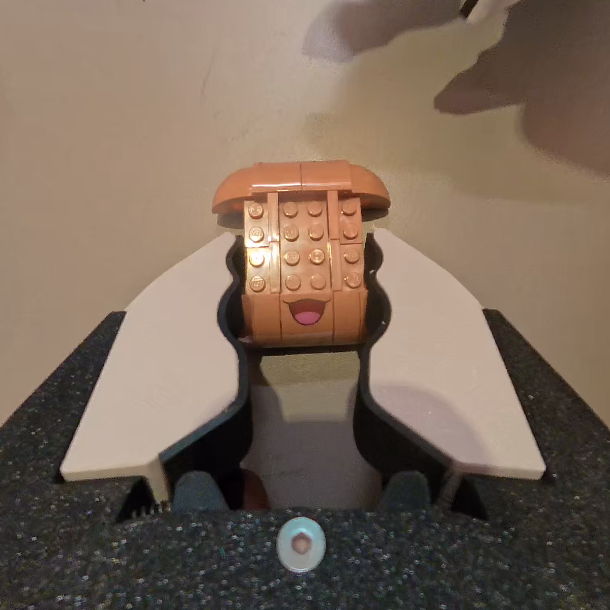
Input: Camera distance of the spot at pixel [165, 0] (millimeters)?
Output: Close to 157 mm.
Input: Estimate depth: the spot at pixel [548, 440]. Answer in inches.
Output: Maybe 2.7 in.
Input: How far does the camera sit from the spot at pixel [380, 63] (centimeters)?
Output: I'd estimate 15.2 cm.
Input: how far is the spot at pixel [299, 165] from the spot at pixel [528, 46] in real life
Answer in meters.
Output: approx 0.107 m
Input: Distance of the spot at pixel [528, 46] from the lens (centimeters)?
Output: That's 15.0 cm.
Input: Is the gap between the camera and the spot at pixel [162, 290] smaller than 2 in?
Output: no
